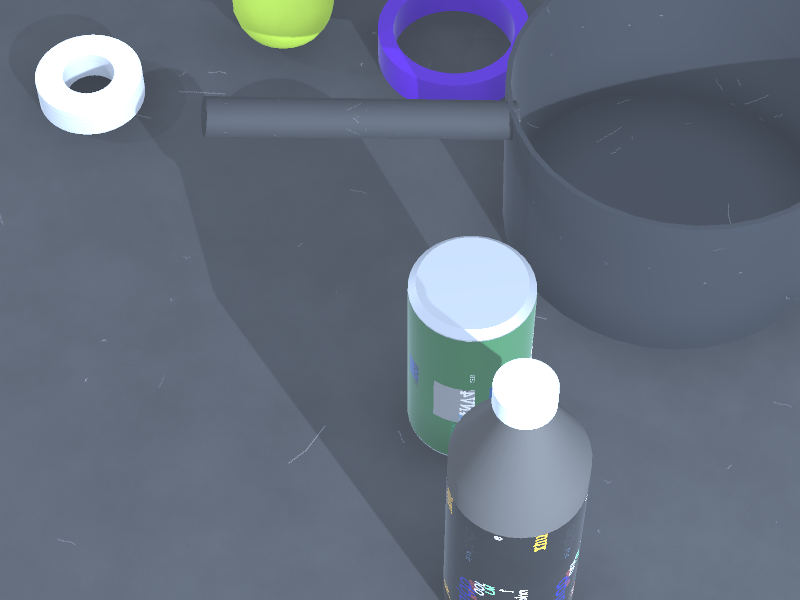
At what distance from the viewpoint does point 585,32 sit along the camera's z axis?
3.865ft

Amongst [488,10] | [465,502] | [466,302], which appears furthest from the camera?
[488,10]

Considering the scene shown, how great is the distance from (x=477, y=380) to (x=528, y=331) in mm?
37

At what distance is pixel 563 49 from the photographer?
1.176 m

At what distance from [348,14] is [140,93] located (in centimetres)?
14.9

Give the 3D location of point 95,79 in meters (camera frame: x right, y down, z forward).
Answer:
(-0.192, -0.139, 1.251)

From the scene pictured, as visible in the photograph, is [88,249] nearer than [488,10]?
Yes

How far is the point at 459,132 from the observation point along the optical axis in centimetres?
108.0

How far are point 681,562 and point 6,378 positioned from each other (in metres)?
0.389

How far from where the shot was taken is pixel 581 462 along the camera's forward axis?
0.921 metres

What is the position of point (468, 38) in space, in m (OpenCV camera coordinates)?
(0.044, -0.167, 1.271)

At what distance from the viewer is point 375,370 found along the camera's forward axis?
112.3cm

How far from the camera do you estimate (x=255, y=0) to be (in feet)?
4.017

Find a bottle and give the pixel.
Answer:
(516,491)

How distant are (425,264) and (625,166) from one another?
235 millimetres

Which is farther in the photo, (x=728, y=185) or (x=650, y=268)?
(x=728, y=185)

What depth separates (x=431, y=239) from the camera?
1.177 m

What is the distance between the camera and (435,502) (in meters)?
1.073
